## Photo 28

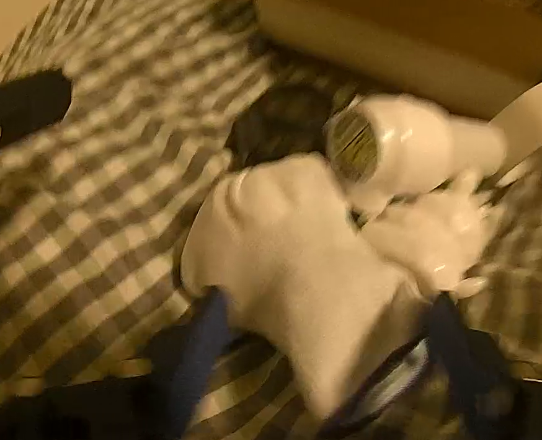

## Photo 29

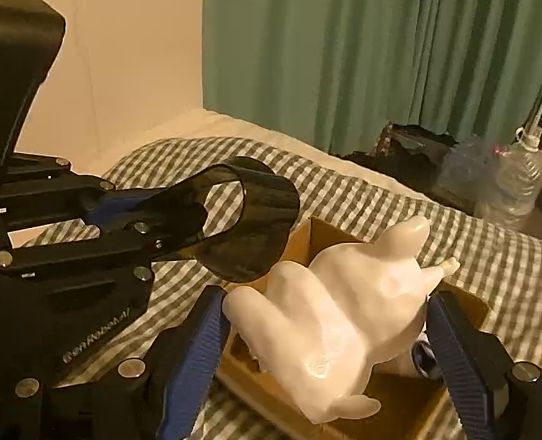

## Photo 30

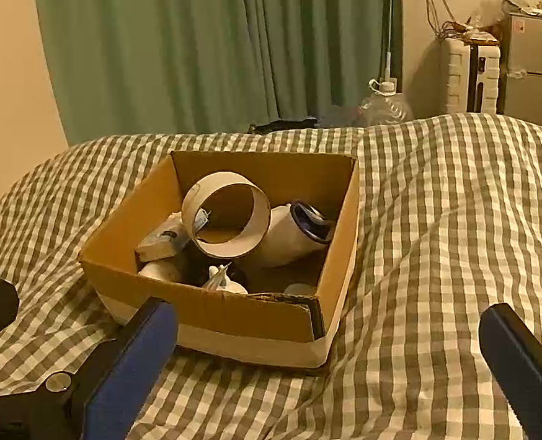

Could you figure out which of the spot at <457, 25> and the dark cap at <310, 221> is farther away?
The spot at <457, 25>
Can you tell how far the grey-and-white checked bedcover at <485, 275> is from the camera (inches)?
11.3 inches
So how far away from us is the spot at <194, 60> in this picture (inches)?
64.5 inches
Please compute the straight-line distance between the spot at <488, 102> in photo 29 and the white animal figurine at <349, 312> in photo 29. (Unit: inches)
92.2 inches
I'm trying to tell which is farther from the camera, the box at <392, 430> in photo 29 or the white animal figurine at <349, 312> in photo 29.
The box
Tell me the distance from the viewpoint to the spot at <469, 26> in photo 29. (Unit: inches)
70.7 inches
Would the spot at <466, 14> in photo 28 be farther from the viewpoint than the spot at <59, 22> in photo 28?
No
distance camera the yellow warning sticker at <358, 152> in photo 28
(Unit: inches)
5.8 inches
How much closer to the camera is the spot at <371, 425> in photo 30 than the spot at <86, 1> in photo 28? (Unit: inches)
5.0 inches
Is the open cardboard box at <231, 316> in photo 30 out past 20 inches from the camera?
No
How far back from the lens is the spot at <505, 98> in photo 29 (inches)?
72.9 inches
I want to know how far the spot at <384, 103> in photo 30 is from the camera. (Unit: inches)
64.0 inches
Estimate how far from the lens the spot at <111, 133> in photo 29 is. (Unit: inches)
31.2 inches
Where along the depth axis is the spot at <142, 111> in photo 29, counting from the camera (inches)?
33.1 inches
